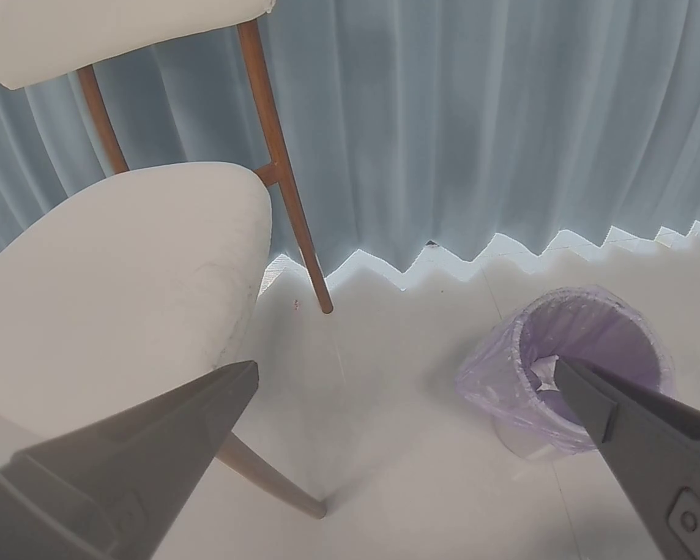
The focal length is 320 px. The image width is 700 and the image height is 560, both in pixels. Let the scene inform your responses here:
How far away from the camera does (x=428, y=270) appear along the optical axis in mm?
815

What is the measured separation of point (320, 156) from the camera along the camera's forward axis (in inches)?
23.65

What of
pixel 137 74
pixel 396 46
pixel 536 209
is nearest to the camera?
pixel 396 46

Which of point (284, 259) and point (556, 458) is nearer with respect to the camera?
point (556, 458)

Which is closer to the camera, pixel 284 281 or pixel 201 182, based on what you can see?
pixel 201 182

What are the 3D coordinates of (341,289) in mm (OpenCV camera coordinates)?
(-21, 25, 807)

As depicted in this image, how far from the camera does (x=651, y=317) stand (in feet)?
1.931

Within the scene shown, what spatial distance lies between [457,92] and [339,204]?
1.185 ft

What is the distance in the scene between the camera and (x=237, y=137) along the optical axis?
0.606 meters

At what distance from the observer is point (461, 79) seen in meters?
0.482

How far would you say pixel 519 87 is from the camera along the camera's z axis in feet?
1.622

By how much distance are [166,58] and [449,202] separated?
0.647 metres

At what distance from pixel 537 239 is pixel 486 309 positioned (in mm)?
234

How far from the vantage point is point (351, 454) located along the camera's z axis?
1.801 ft

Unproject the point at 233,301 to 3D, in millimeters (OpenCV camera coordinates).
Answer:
(-86, 18, 235)

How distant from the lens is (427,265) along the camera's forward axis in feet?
2.705

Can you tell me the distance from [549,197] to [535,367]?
1.277ft

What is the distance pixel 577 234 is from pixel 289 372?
2.799 feet

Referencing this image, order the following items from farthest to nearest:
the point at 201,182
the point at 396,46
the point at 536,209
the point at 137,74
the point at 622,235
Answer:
1. the point at 622,235
2. the point at 536,209
3. the point at 137,74
4. the point at 396,46
5. the point at 201,182

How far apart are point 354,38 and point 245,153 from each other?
1.102 ft

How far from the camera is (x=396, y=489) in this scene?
498 mm

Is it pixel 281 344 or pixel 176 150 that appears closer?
pixel 176 150

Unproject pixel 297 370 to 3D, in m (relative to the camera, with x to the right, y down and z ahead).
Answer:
(-0.111, 0.191, 0.677)
